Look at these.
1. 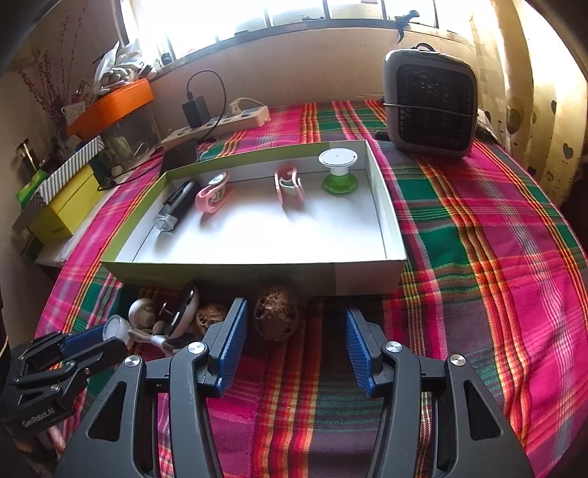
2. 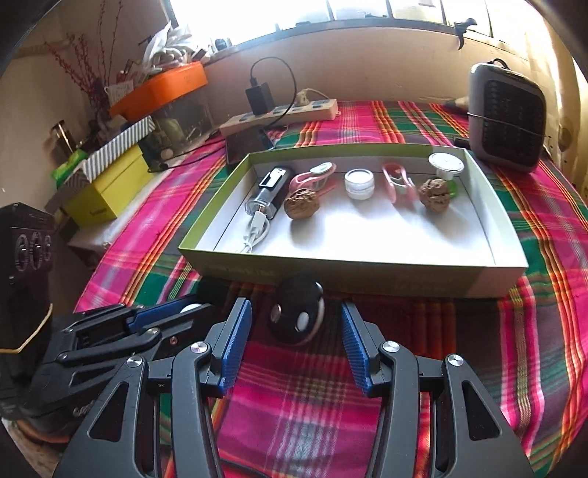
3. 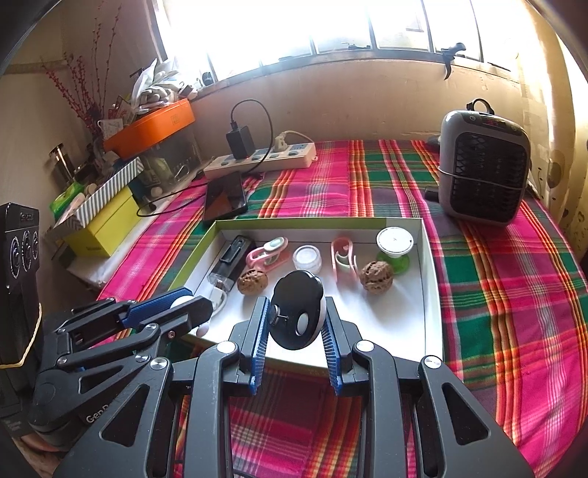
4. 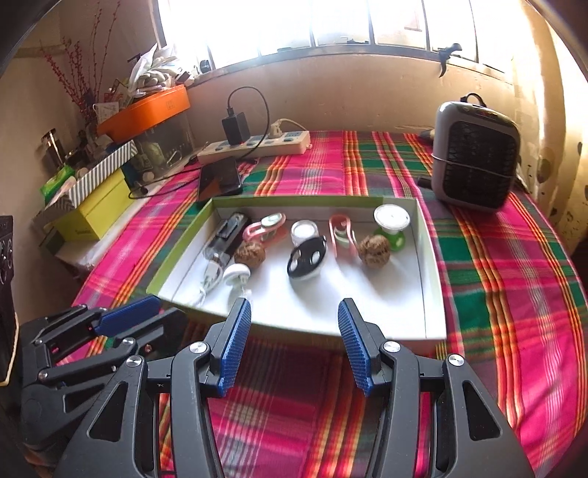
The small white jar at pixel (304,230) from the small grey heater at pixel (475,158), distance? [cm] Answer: roughly 21.5 centimeters
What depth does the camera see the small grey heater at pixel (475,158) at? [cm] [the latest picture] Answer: roughly 17.7 centimeters
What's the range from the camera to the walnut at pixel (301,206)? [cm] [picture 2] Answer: roughly 17.8 centimeters
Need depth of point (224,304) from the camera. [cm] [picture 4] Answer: roughly 19.6 centimeters
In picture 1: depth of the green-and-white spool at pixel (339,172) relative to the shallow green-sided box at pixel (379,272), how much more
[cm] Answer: roughly 7.3 centimeters
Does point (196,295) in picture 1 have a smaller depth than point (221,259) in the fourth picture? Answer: yes
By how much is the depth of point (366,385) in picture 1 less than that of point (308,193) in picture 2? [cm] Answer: 11.2 centimeters
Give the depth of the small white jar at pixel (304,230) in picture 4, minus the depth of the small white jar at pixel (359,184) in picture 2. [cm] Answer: 3.6 centimeters
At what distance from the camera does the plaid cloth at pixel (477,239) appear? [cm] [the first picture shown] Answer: roughly 13.9 centimeters
